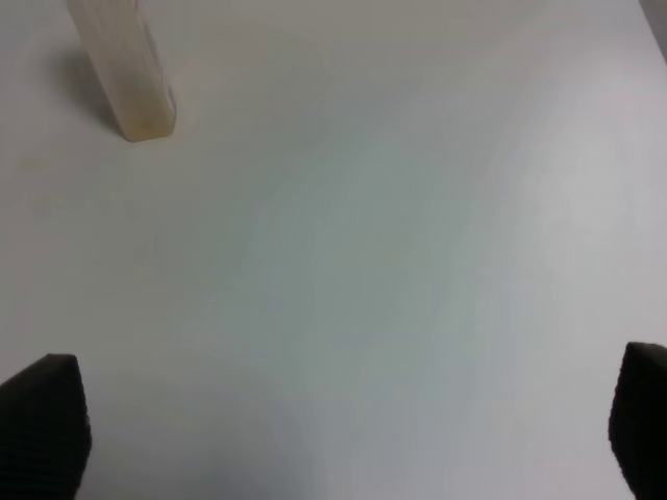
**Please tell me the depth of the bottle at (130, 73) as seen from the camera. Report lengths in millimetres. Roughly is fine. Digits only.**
419

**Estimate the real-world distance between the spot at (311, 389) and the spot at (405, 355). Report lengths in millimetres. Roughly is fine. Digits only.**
61

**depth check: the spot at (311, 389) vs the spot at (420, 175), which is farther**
spot at (420, 175)

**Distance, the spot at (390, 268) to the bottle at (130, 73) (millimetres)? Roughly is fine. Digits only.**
213

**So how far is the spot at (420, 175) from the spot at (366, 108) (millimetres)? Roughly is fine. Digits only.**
78

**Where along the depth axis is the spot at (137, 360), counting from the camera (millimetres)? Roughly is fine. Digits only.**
376

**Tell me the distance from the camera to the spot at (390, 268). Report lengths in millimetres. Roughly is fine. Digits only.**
419

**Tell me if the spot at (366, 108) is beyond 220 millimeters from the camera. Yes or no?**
Yes

